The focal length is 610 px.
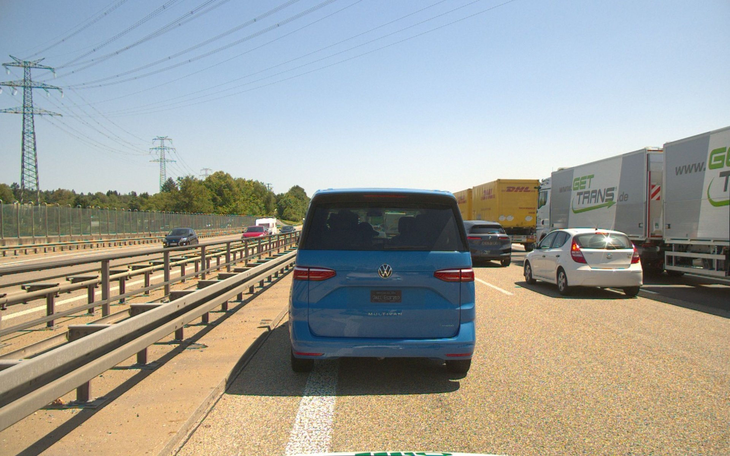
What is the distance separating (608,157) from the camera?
19.9 m

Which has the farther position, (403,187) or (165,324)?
(403,187)

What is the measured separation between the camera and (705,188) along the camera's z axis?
14382 millimetres

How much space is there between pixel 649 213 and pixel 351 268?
14.1 metres

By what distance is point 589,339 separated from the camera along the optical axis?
27.7 feet

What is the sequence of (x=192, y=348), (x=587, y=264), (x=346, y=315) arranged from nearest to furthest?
(x=346, y=315) < (x=192, y=348) < (x=587, y=264)

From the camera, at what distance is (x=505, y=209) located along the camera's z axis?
117 feet

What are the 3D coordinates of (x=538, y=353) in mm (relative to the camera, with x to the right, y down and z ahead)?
(2030, 1497, 7454)

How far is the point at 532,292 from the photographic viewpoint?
1442 cm

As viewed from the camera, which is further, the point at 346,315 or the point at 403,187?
the point at 403,187

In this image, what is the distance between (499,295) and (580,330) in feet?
14.9

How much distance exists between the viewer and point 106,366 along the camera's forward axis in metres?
4.33

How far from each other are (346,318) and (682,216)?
1263 cm

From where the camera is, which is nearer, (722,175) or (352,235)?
(352,235)

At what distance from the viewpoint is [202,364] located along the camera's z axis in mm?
6372

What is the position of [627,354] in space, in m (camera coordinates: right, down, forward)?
(3.10, 1.50, 7.41)

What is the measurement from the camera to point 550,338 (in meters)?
8.52

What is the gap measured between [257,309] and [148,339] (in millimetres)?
5284

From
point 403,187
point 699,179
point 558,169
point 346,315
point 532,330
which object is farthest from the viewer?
point 558,169

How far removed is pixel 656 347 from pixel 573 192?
15704 millimetres

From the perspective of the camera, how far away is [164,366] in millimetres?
6239

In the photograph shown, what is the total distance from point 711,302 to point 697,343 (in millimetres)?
5278

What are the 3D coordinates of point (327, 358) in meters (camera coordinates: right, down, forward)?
(-0.39, 1.16, 5.57)
